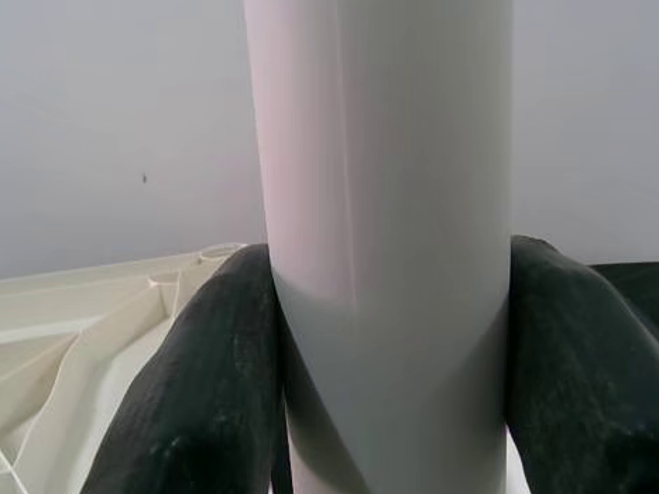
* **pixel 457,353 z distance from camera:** 3.0 inches
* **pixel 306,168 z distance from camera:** 2.8 inches
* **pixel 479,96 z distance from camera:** 2.7 inches
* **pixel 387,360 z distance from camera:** 3.0 inches
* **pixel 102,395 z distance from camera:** 16.2 inches
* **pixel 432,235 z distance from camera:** 2.8 inches
